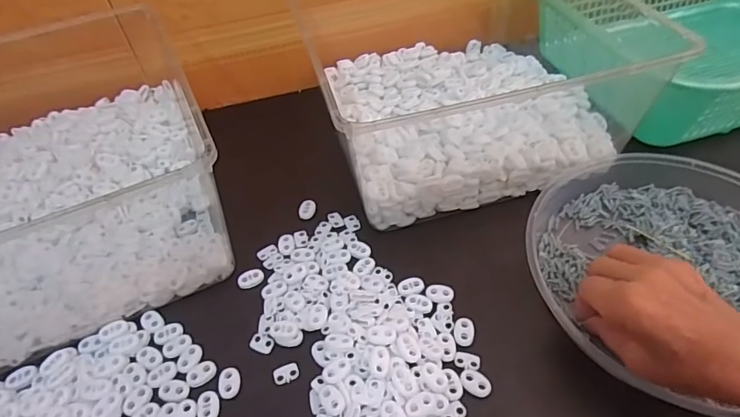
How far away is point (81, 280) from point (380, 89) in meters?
0.35

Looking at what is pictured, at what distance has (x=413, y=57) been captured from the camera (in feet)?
1.91

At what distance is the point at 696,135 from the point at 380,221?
34.4 cm

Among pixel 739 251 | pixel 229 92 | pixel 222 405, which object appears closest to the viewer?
pixel 222 405

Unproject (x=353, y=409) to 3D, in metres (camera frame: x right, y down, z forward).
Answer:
(-0.011, 0.139, 0.320)

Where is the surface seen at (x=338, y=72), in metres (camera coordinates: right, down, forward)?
(-0.039, -0.168, 0.569)

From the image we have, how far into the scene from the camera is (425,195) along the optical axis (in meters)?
0.41

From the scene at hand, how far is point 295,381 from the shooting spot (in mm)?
347

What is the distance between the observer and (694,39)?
37.2cm

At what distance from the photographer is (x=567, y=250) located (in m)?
0.40

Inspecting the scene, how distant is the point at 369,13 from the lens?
618 millimetres

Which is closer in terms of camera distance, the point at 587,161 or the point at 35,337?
the point at 35,337

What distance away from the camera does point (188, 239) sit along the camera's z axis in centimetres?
42.9

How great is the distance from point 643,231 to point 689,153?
147 millimetres

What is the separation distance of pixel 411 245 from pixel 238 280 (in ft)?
0.52

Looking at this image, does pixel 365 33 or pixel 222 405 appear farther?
pixel 365 33

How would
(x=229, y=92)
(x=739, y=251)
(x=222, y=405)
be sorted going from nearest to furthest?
(x=222, y=405)
(x=739, y=251)
(x=229, y=92)

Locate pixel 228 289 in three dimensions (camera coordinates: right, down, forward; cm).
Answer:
(-12.4, 7.1, 40.5)

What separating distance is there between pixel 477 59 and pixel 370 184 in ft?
0.95

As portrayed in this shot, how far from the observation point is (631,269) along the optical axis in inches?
11.97

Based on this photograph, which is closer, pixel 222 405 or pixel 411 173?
pixel 222 405

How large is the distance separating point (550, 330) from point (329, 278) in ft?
0.60

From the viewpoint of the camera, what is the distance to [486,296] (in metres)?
0.38
